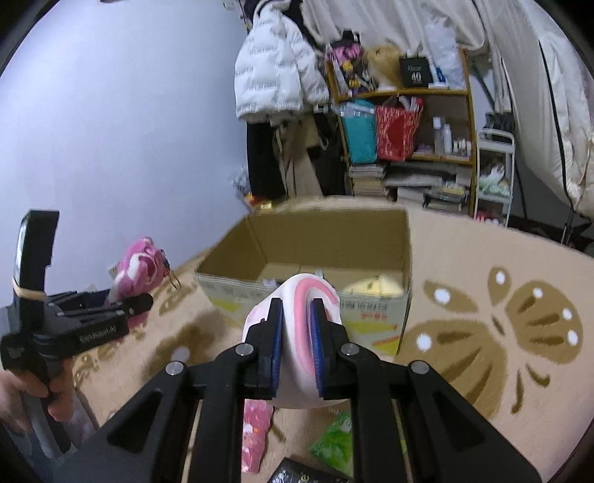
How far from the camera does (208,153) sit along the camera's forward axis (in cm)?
118.8

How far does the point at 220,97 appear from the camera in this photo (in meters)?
1.126

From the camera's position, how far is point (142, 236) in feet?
3.385

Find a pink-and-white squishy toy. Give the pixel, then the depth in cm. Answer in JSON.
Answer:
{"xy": [298, 328], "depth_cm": 10.6}

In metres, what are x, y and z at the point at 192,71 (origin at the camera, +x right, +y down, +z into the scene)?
(-0.609, -1.027, 0.949)

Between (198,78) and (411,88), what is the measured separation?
1.153 meters

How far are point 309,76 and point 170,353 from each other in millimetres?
1130

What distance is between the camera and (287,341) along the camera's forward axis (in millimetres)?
101

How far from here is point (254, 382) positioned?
0.212 ft

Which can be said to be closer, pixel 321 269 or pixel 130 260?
pixel 130 260

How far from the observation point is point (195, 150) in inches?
44.59

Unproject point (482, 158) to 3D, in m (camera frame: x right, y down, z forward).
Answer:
(0.901, -0.427, 0.777)

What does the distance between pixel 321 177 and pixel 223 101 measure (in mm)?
771

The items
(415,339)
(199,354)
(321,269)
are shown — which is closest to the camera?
(415,339)

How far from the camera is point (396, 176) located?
1083 millimetres

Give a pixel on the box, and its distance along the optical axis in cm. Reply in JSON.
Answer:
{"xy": [316, 253], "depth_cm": 35.9}

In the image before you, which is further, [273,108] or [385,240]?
[273,108]

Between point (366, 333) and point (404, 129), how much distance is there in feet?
3.119

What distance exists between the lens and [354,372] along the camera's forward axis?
0.221 feet
